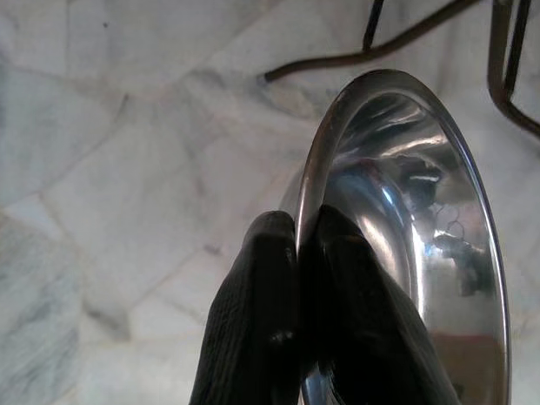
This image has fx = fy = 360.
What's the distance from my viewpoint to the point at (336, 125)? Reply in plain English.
The distance from the camera to the point at (336, 125) is 3.9 inches.

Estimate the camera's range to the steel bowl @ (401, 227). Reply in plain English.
From the lens, the steel bowl @ (401, 227) is about 7.8 inches away.

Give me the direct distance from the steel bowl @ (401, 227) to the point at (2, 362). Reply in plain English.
As the crow flies, the steel bowl @ (401, 227) to the point at (2, 362) is 32.4 inches.

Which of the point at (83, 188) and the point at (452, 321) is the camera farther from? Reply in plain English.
Looking at the point at (83, 188) and the point at (452, 321), the one further back is the point at (83, 188).

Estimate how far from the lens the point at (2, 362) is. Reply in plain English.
The camera sees the point at (2, 362) at a depth of 27.0 inches.

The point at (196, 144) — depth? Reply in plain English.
The point at (196, 144) is at a depth of 30.7 inches.

